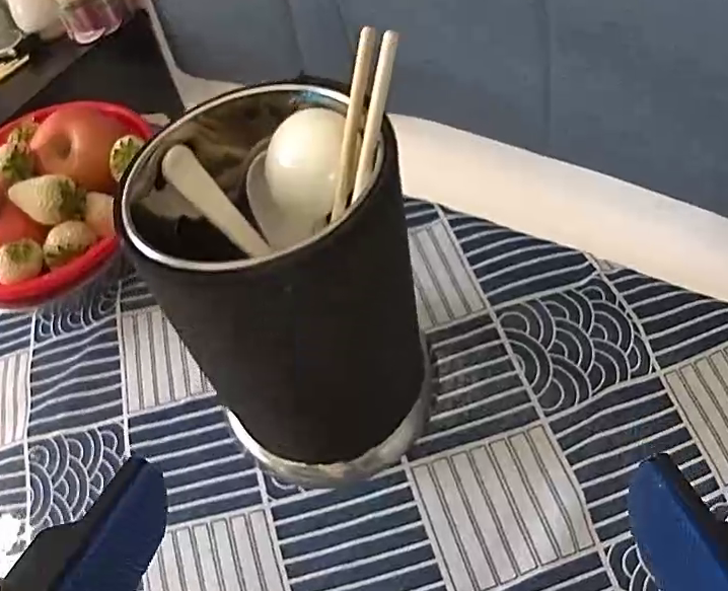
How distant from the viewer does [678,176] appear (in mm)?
346

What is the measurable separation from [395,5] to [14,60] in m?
0.40

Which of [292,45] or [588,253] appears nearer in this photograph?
[588,253]

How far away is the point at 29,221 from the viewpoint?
33.7 centimetres

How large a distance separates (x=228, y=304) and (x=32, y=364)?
256 mm

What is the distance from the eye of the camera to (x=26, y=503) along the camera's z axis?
30.1 centimetres

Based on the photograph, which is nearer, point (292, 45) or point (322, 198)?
point (322, 198)

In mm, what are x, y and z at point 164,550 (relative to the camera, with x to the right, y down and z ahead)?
(-99, 126, 278)

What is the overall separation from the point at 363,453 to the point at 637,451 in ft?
0.44

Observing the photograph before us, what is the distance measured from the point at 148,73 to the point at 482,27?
1.168 ft

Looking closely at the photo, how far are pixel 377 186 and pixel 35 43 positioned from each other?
51.6 centimetres

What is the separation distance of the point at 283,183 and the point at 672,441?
223 millimetres

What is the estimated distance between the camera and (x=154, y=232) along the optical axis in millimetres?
214

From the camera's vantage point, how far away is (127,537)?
9.1cm

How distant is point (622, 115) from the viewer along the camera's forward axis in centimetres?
33.9

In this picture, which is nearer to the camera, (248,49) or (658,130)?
(658,130)

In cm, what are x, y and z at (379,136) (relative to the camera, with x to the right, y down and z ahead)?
(0.5, -5.2, 20.1)

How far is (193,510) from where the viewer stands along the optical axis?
292mm

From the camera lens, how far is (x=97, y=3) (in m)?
0.48

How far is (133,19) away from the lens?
0.52 meters

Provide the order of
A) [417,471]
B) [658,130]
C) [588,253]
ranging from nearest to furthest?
[417,471]
[658,130]
[588,253]

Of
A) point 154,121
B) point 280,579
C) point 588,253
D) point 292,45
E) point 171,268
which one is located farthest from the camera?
point 154,121

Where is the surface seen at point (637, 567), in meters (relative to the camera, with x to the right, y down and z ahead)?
(0.122, 0.123, 0.243)
